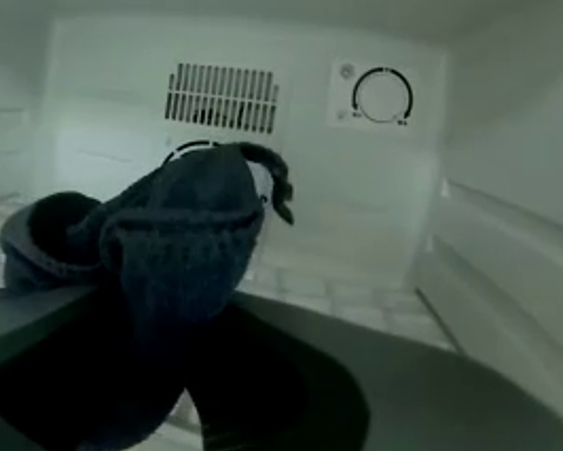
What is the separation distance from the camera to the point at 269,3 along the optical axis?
0.591 ft

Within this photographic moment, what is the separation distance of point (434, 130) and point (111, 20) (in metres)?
0.275

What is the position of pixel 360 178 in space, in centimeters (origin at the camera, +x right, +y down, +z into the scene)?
(6.1, -3.3, 25.6)

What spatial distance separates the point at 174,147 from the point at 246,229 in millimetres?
182

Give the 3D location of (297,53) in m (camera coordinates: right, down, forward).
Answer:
(0.019, -0.124, 0.224)

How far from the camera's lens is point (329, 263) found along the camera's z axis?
0.277 metres

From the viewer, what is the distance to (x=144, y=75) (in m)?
0.223

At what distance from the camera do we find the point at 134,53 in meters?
0.216

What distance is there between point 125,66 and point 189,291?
22.4 centimetres

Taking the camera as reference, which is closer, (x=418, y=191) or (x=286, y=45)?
(x=286, y=45)

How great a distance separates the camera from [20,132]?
0.207 m

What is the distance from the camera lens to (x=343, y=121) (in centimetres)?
24.2

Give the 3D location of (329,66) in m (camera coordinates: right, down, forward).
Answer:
(0.041, -0.113, 0.228)

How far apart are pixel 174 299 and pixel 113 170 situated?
213mm

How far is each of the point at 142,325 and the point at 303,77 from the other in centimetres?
20.7

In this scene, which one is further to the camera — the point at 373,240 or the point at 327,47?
the point at 373,240

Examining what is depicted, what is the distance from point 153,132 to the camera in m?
0.239

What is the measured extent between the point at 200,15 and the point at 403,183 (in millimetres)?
201

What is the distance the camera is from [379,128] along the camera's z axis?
0.244 m

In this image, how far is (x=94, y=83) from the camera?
8.73 inches
